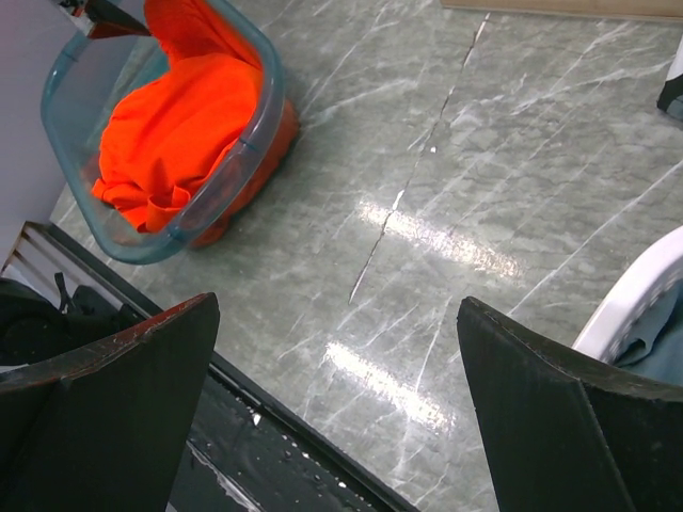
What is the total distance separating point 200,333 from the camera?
0.441 ft

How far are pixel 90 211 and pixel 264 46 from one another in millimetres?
241

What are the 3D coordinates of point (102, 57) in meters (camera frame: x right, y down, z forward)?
(-0.342, -0.273, 0.574)

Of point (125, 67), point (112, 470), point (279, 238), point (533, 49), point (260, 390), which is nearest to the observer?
point (112, 470)

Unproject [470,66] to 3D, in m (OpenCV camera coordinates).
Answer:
(0.104, -0.161, 0.359)

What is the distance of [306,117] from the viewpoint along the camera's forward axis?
428mm

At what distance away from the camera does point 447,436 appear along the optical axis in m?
0.30

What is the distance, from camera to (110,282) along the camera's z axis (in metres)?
0.51

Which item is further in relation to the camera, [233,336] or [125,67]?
[125,67]

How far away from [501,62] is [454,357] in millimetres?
245

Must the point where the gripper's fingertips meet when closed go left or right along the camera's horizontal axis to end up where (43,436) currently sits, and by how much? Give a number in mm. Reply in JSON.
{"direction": "left", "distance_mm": 44}

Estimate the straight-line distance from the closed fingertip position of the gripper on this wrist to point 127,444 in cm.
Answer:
7.6

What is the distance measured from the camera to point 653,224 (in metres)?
0.27

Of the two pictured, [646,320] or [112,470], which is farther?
[646,320]

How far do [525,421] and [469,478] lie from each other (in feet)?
0.77

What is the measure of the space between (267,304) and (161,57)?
401mm

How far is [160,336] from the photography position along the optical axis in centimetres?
10.7

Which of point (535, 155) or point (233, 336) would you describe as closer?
point (535, 155)

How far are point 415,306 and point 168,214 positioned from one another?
0.23 m

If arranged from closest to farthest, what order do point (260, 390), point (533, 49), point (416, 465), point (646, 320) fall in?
point (646, 320) < point (416, 465) < point (533, 49) < point (260, 390)

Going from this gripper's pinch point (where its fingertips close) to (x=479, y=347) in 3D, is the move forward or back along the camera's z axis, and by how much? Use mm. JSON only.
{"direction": "back", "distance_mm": 27}

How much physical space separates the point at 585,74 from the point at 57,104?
2.024 ft

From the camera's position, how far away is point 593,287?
0.28 metres

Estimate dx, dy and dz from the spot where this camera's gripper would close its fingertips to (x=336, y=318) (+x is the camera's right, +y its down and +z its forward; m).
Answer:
(-0.006, 0.037, 0.211)

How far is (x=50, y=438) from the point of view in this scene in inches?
2.71

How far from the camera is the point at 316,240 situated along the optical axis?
38.8 centimetres

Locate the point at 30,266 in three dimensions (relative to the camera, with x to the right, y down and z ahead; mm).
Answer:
(-460, 18, 596)
